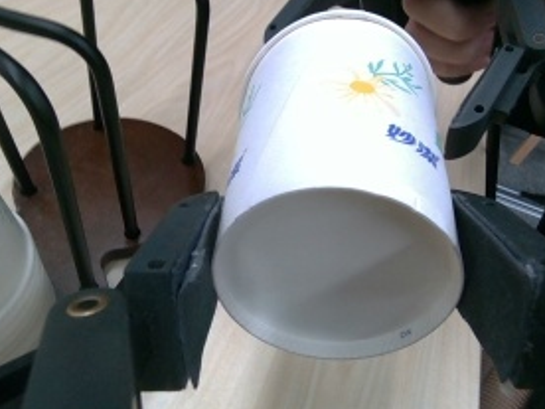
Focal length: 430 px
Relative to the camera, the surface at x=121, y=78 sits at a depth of 34.0 centimetres.
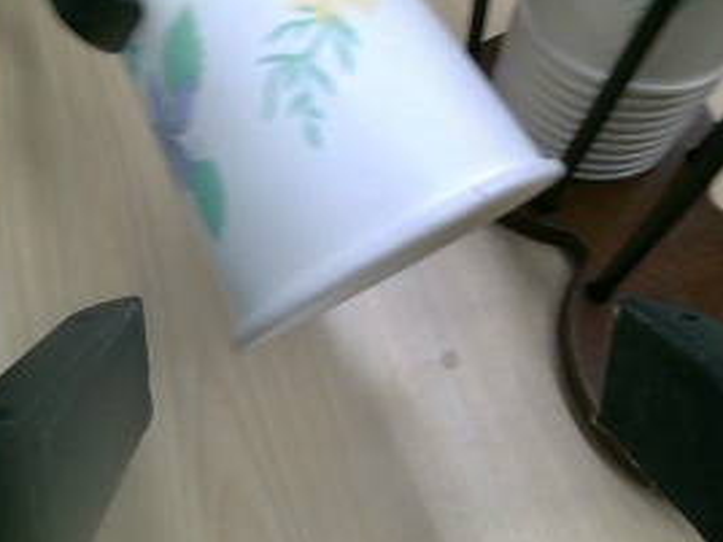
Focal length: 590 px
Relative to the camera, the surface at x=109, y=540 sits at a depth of 16.3 centimetres.
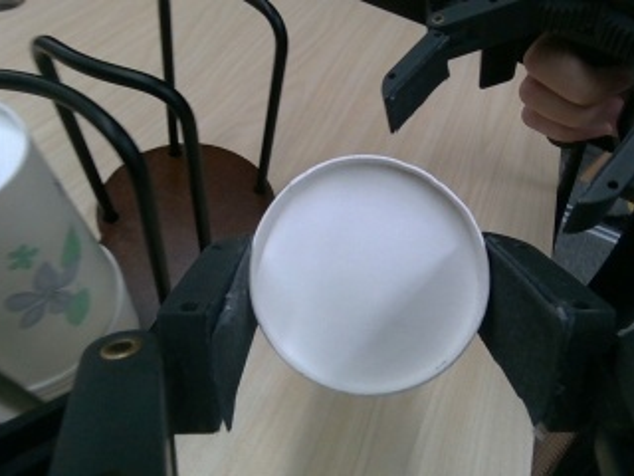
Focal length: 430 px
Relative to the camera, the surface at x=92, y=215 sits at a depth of 26.4 centimetres.
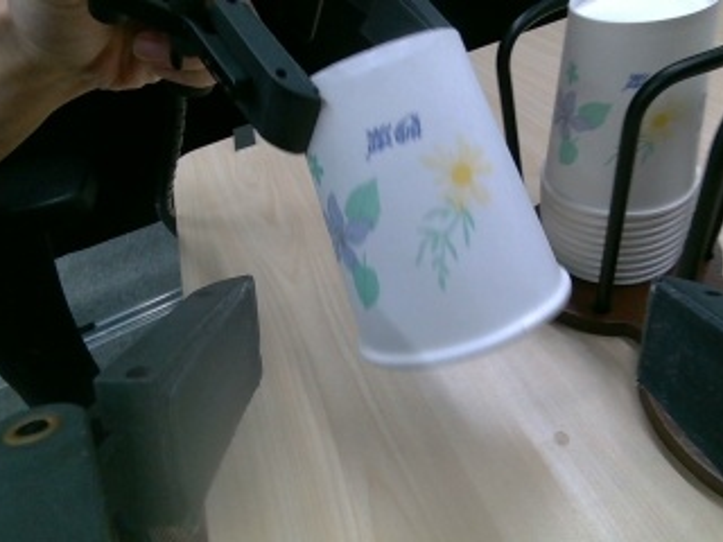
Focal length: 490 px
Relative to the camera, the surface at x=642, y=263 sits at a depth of 22.3 centimetres.
